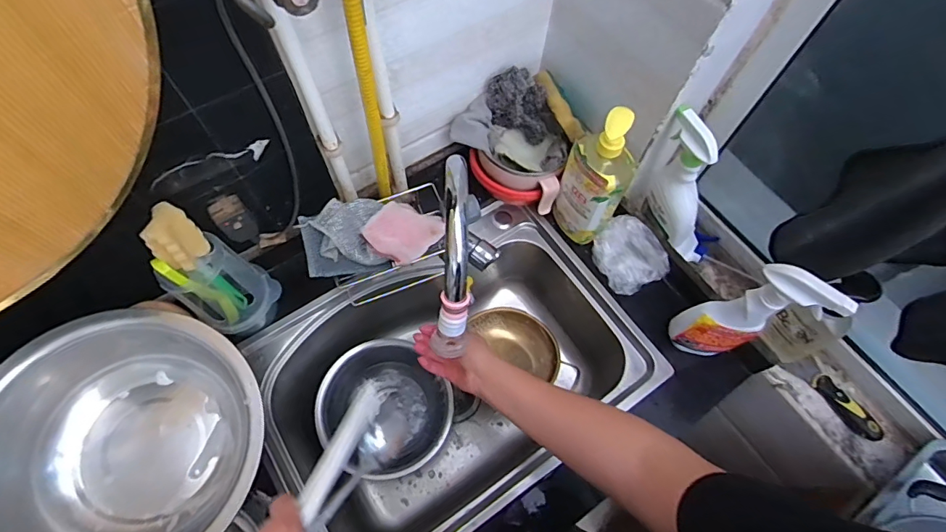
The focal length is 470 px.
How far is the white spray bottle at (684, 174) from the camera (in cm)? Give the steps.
Opposite edges: (694, 111), (671, 245)
Physical size parallel to the image plane: about 21.3 cm
Size in pixels = sqrt((694 - 671)^2 + (245 - 111)^2) = 136 px
Distance from the camera = focal length * physical size / size in pixels = 470 * 21.3 / 136 = 73.6 cm
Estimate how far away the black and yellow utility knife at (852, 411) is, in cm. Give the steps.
Opposite edges: (817, 375), (878, 441)
Physical size parallel to the image plane: about 13.7 cm
Size in pixels = sqrt((878 - 817)^2 + (441 - 375)^2) = 90 px
Distance from the camera = focal length * physical size / size in pixels = 470 * 13.7 / 90 = 71.5 cm
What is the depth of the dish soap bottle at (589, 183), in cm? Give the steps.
Opposite edges: (629, 108), (569, 238)
Physical size parallel to the image plane: about 22.0 cm
Size in pixels = sqrt((629 - 569)^2 + (238 - 108)^2) = 143 px
Distance from the camera = focal length * physical size / size in pixels = 470 * 22.0 / 143 = 72.3 cm
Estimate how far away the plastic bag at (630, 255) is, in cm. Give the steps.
Opposite edges: (611, 217), (654, 281)
Physical size parallel to the image plane: about 13.0 cm
Size in pixels = sqrt((654 - 611)^2 + (281 - 217)^2) = 77 px
Distance from the camera = focal length * physical size / size in pixels = 470 * 13.0 / 77 = 79.4 cm
